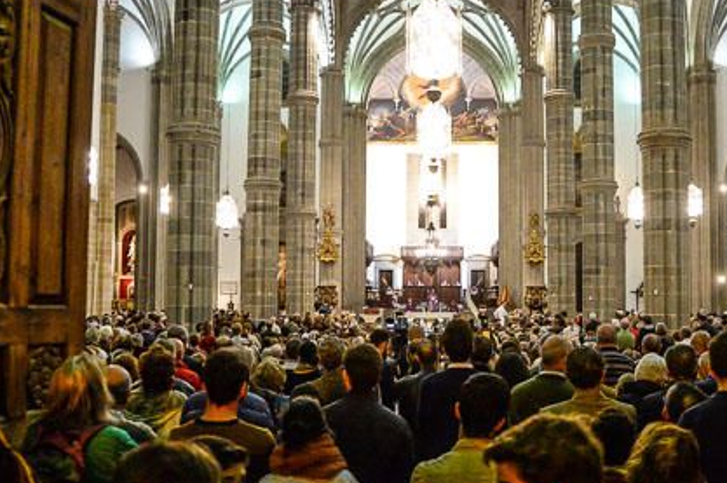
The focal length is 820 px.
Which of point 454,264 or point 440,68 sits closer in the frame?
point 440,68

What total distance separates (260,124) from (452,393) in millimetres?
15049

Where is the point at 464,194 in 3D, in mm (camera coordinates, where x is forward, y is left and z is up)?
(45365, -5631, 2605)

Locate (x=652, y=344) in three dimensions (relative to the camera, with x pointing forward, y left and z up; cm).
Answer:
(815, -294, -104)

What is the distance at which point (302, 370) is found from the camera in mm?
7034

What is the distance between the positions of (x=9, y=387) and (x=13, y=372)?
0.07 metres

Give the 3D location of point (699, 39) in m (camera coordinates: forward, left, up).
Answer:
(29.49, -12.38, 7.44)

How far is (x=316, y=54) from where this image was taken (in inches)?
1054

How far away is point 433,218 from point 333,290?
40.7ft

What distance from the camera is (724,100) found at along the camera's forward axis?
30.2m

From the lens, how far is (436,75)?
66.9 ft

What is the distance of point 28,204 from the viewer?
3.87m

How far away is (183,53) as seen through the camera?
14.2 metres

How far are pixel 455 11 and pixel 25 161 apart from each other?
19.3 metres

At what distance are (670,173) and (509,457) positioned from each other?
13.1 metres

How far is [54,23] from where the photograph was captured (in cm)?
401

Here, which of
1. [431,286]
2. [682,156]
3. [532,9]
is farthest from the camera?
[431,286]

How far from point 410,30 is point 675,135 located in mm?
9432

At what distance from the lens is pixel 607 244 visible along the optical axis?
19405mm

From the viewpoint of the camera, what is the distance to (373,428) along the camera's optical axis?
385cm

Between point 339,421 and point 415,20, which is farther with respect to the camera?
point 415,20

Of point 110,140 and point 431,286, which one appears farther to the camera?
point 431,286

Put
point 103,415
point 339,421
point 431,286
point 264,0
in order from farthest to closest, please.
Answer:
1. point 431,286
2. point 264,0
3. point 339,421
4. point 103,415
